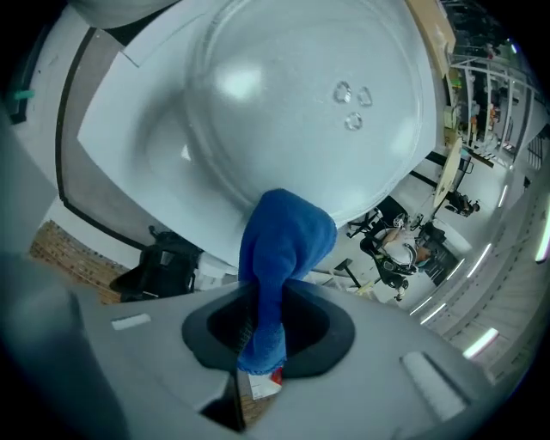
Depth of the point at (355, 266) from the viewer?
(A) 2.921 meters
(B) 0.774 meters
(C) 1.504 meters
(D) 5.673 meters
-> (A) 2.921 meters
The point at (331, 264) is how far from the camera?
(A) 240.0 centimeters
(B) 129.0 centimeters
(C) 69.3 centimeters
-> (A) 240.0 centimeters
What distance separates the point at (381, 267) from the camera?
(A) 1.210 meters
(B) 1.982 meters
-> (A) 1.210 meters
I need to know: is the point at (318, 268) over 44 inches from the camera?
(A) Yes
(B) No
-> (A) Yes
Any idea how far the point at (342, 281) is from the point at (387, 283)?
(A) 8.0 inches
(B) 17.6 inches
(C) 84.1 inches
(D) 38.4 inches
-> (C) 84.1 inches
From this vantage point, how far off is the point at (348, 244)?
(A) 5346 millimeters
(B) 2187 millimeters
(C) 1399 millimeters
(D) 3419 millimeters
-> (B) 2187 millimeters
